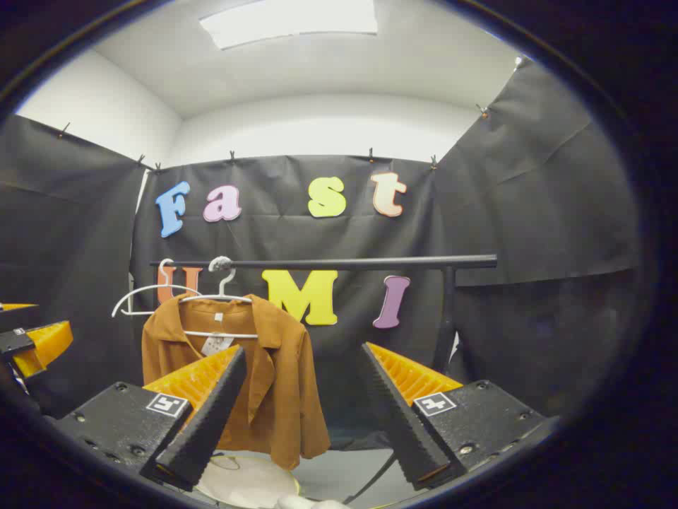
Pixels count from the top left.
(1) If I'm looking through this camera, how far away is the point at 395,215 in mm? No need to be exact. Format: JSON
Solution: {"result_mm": 1128}
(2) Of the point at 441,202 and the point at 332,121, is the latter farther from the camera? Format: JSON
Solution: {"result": true}
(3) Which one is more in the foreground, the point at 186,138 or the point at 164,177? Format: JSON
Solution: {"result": "point at 164,177"}
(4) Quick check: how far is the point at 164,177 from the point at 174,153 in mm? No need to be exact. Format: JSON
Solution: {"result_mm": 610}
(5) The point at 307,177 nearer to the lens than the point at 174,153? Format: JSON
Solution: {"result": true}
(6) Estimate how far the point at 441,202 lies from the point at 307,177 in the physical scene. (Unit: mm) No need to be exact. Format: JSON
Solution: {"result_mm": 737}
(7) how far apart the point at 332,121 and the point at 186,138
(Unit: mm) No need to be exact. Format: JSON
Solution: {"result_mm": 1307}
